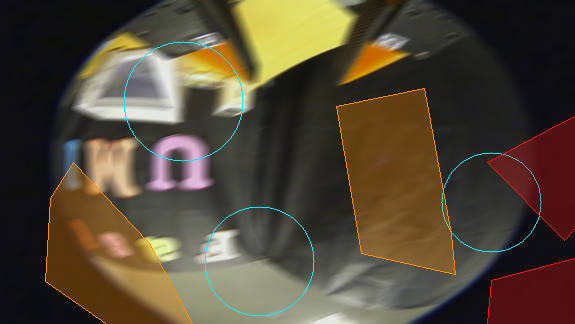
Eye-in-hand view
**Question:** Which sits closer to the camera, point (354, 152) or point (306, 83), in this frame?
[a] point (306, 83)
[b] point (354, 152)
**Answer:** b

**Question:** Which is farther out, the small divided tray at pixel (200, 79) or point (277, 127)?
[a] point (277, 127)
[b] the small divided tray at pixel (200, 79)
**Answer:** a

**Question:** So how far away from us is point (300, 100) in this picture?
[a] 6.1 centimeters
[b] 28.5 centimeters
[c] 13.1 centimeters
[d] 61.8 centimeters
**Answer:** d

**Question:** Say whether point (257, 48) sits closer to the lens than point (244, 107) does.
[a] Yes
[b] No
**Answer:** a

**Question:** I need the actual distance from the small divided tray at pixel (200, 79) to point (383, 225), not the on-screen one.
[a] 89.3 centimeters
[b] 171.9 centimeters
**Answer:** a

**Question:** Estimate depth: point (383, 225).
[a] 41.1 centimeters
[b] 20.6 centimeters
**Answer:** a

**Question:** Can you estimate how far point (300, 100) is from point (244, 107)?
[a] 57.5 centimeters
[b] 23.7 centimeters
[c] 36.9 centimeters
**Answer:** b

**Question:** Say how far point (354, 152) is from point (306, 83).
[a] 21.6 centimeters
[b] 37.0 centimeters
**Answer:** b

